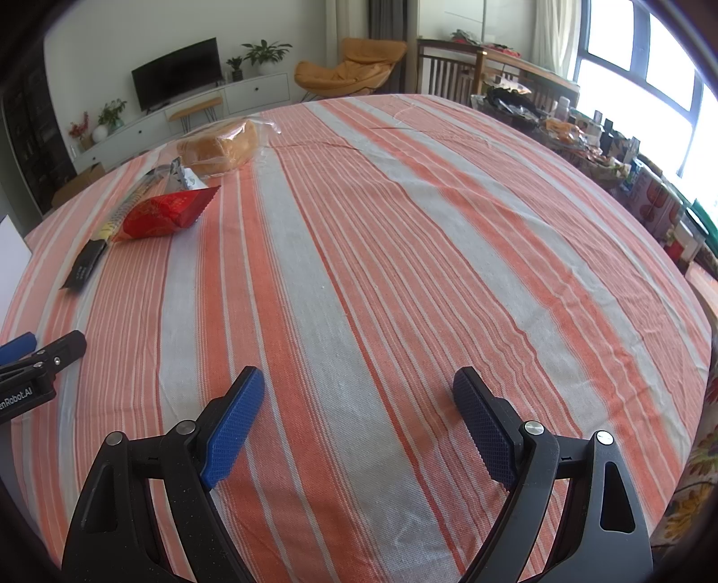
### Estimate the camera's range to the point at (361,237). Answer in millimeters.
Close to 177 mm.

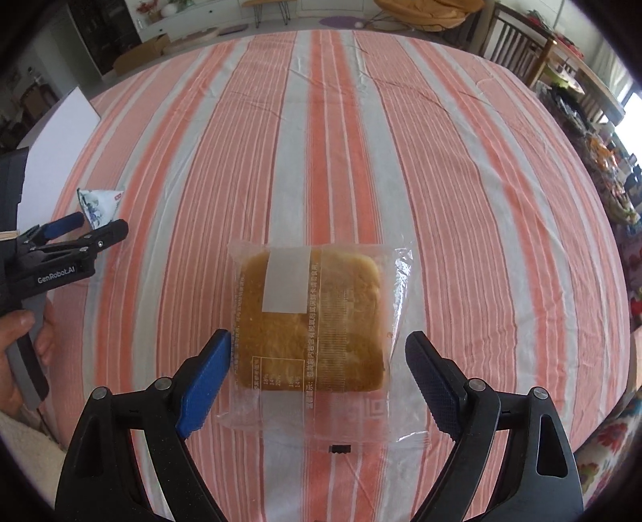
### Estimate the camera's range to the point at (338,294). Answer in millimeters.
Close to 114 mm.

